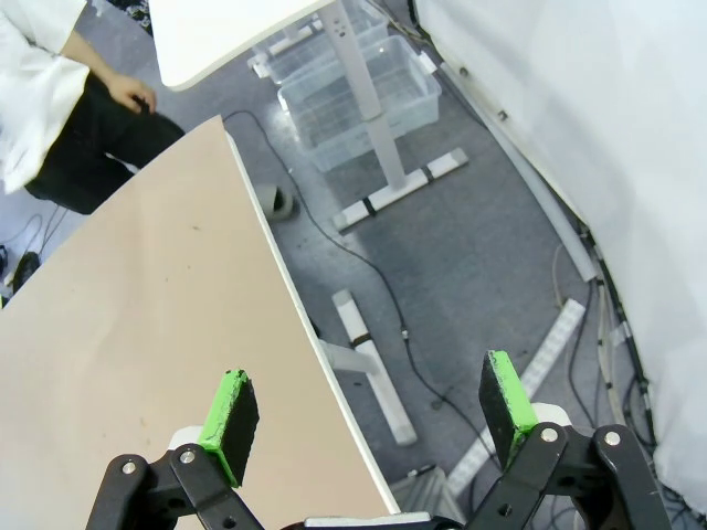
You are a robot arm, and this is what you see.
1. Check: the point at (509, 321) nearer than 8 ft to camera?
(A) Yes
(B) No
(A)
2. What's the as-the-crow-flies distance from the point at (509, 321) to the point at (265, 236)?
(A) 6.5 ft
(B) 3.3 ft
(C) 12.8 ft
(B)
3. closest to cam between the point at (265, 236) and the point at (352, 382)?
(A) the point at (352, 382)
(B) the point at (265, 236)
(B)
4. Based on this photo, what's the distance between the point at (506, 245) and the point at (565, 316)?
(A) 0.2 ft
(B) 1.0 ft
(C) 0.1 ft
(D) 0.5 ft
(B)
5. How far away does the point at (315, 103) sit from the point where this was shot?
(A) 2.5 ft
(B) 5.1 ft
(C) 3.5 ft
(B)
6. Would you say the point at (506, 245) lies more than 6 ft from where the camera is?
(A) No
(B) Yes
(A)
7. camera to the point at (204, 93) distance pls
(A) 11.8 ft
(B) 3.0 ft
(C) 6.0 ft
(D) 1.5 ft
(C)
8. How far back from the lens is the point at (565, 316)?
(A) 6.0 ft
(B) 3.8 ft
(B)
